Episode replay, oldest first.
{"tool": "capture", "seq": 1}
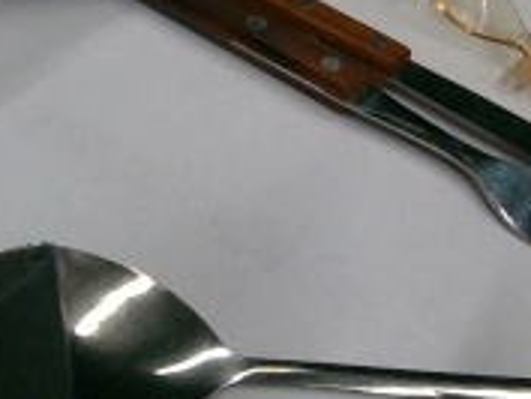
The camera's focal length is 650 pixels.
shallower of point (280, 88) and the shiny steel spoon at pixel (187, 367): the shiny steel spoon at pixel (187, 367)
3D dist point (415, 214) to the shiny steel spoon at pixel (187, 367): 72 millimeters
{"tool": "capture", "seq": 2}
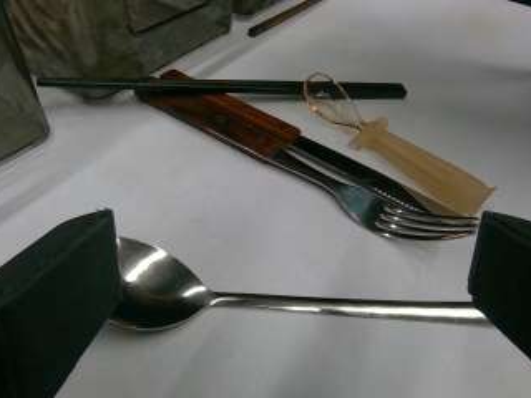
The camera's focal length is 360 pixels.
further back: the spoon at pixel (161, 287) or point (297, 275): point (297, 275)
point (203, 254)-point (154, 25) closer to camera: point (203, 254)
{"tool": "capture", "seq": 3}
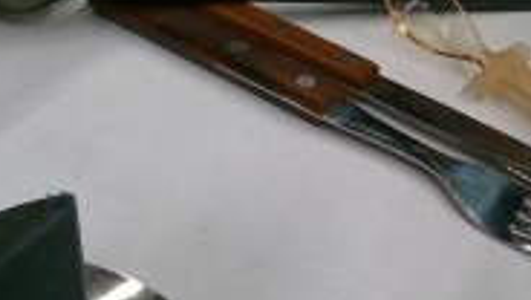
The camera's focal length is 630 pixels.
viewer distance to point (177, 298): 155 millimeters
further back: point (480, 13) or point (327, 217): point (480, 13)
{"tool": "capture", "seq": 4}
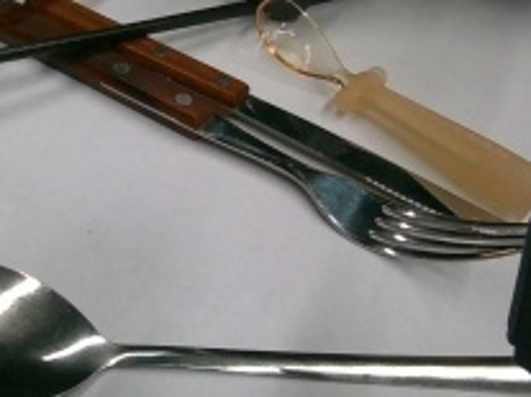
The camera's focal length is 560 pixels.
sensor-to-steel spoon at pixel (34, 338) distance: 126 millimeters
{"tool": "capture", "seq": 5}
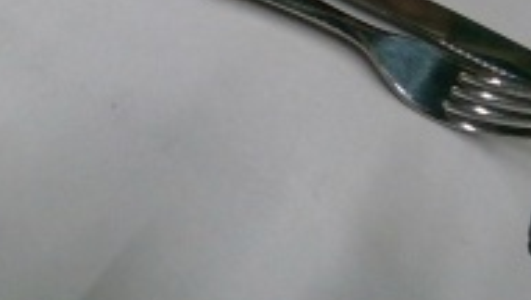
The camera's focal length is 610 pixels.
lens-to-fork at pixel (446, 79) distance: 168 millimeters
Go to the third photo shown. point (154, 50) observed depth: 222 millimeters
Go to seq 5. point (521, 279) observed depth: 145 millimeters
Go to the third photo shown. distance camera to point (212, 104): 205 millimeters
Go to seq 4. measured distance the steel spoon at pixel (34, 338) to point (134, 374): 26 millimeters
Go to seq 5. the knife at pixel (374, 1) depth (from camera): 180 millimeters
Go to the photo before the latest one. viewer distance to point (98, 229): 161 millimeters
